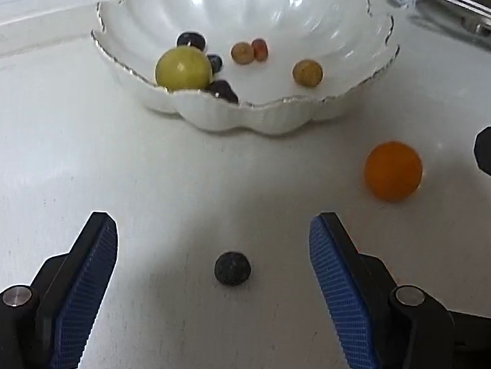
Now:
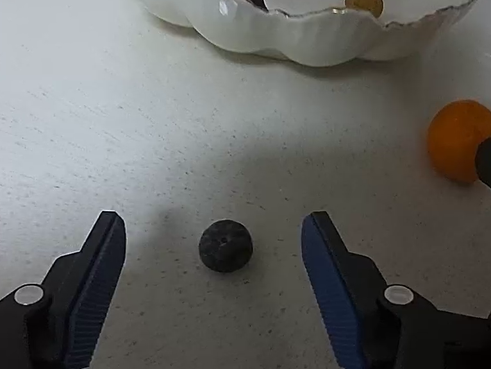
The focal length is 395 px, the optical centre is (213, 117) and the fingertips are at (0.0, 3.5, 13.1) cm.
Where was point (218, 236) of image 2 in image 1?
[226, 262]
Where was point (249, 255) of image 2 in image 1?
[248, 273]
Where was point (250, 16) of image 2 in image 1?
[226, 110]
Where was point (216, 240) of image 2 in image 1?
[226, 265]
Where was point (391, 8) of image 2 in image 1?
[329, 72]
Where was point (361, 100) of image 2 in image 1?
[315, 152]
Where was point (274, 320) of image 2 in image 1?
[271, 339]
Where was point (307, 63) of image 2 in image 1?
[270, 132]
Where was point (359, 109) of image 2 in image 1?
[314, 159]
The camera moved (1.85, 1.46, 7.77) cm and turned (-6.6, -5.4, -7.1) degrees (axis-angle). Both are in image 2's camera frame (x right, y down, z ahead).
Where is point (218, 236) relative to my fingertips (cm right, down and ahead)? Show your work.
Same point in image 1: (226, 262)
Lens distortion: small
Corrected for the turn = (226, 262) rotated by (6.6, 5.4, 7.1) degrees = (248, 216)
Disparity in x = 248 - 218 = 30 px
Pixels from centre = 248 - 213 = 35 px
Depth = (focal length * move right - pixels from centre * move ahead) / disparity = (395 * 1.85 - 35 * 7.77) / 30 = (730.75 - 271.95) / 30 = 458.8 / 30 = 15.3 cm
Right of the camera = (x - centre x) * depth / focal length = (218 - 213) * 15.3 / 395 = 0.2 cm
Down from the camera = (y - centre y) * depth / focal length = (236 - 117) * 15.3 / 395 = 4.6 cm
From the fingertips = (right, down, depth) - fingertips = (0.2, 4.6, 15.3) - (0.0, 3.5, 13.1) = (0.2, 1.1, 2.2) cm
Is that point where the fingertips would close? no
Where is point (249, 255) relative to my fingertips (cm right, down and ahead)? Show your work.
Same point in image 1: (248, 273)
Lens distortion: too large to triangulate
Depth by eye: about 15.1 cm
Right of the camera: about 1.4 cm
Down from the camera: about 5.5 cm
From the fingertips = (right, down, depth) - fingertips = (1.4, 5.5, 15.1) - (0.0, 3.5, 13.1) = (1.4, 2.0, 2.0) cm
Is that point where the fingertips would close? no
